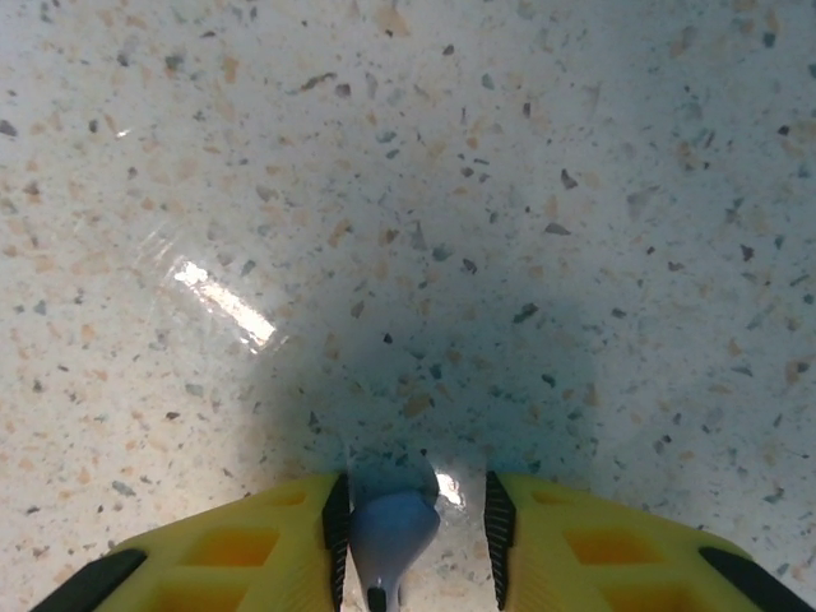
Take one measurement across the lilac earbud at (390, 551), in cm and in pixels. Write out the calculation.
True span: about 1.2 cm
Edge pixels: (351, 551), (422, 551)
Span in the image = 422 - 351 = 71 px
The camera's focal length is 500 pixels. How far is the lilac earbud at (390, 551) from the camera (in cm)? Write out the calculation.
Distance from the camera = focal length * true span / span in the image = 500 * 1.2 / 71 = 8.5 cm
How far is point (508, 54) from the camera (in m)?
0.071
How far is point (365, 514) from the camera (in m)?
0.088
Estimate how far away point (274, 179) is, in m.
0.077
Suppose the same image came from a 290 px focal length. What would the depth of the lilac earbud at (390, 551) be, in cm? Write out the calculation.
Distance from the camera = focal length * true span / span in the image = 290 * 1.2 / 71 = 4.9 cm
